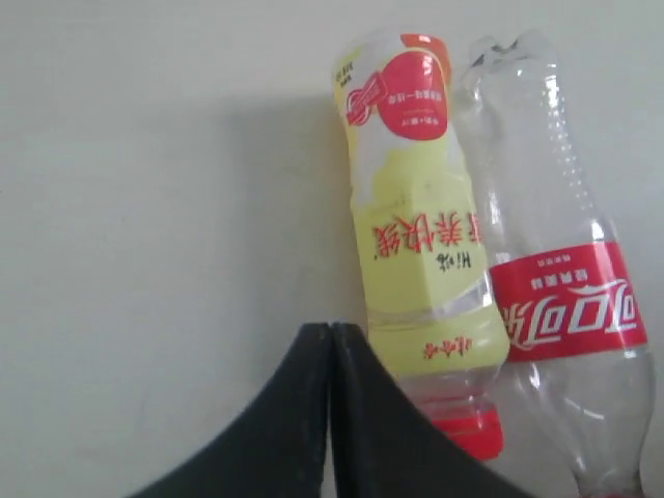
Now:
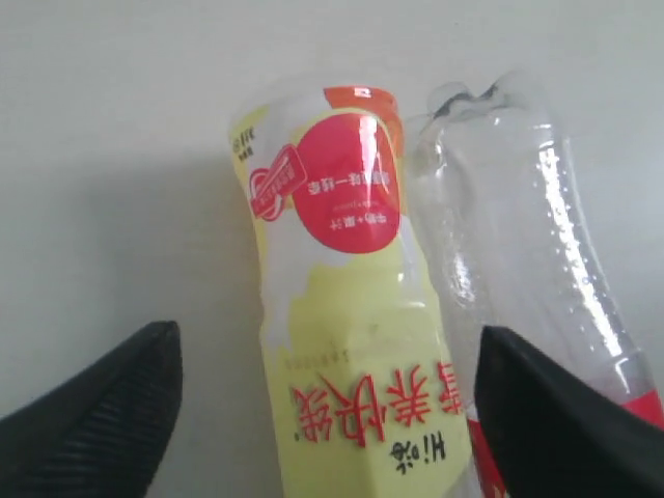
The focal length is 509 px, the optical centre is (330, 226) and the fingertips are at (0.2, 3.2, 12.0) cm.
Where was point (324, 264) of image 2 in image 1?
[397, 146]
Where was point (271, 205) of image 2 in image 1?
[362, 113]
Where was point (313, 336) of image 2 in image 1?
[389, 190]
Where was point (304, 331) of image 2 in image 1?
[383, 189]
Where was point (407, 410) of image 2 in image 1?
[447, 236]
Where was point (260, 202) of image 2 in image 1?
[354, 113]
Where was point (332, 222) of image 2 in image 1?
[403, 121]
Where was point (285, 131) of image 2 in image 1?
[374, 62]
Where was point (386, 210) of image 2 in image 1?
[438, 116]
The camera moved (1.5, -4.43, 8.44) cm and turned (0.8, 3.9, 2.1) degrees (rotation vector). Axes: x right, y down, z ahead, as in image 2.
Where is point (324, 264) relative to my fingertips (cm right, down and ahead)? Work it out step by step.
In image 1: (397, 146)
Lens distortion: small
With the camera's turn undone = (397, 146) rotated by (-0.8, -3.9, -2.1) degrees = (359, 152)
Parallax in y = 152 - 264 = -112 px
Pixels from centre = 152 - 226 = -74 px
Depth = (focal length * move down - pixels from centre * move ahead) / parallax = (509 * (-4.43) - (-74) * 8.44) / (-112) = (-2254.87 - (-624.56)) / (-112) = -1630.31 / (-112) = 14.6 cm
Right of the camera = (x - centre x) * depth / focal length = (324 - 330) * 14.6 / 509 = -0.2 cm
Down from the camera = (y - centre y) * depth / focal length = (264 - 226) * 14.6 / 509 = 1.1 cm
Offset = (right, down, depth) - fingertips = (-0.2, 1.1, 14.6) - (0.2, 3.2, 12.0) = (-0.4, -2.1, 2.6) cm
Between the fingers? no
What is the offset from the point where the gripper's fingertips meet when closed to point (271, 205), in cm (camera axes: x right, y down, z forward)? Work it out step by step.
In image 1: (362, 113)
Lens distortion: small
With the camera's turn undone = (362, 113) rotated by (-0.8, -3.9, -2.1) degrees = (323, 120)
Parallax in y = 120 - 205 = -85 px
Pixels from centre = 120 - 226 = -106 px
Depth = (focal length * move down - pixels from centre * move ahead) / parallax = (509 * (-4.43) - (-106) * 8.44) / (-85) = (-2254.87 - (-894.64)) / (-85) = -1360.23 / (-85) = 16.0 cm
Right of the camera = (x - centre x) * depth / focal length = (271 - 330) * 16.0 / 509 = -1.9 cm
Down from the camera = (y - centre y) * depth / focal length = (205 - 226) * 16.0 / 509 = -0.7 cm
Offset = (right, down, depth) - fingertips = (-1.9, -0.7, 16.0) - (0.2, 3.2, 12.0) = (-2.1, -3.9, 4.0) cm
Between the fingers? no
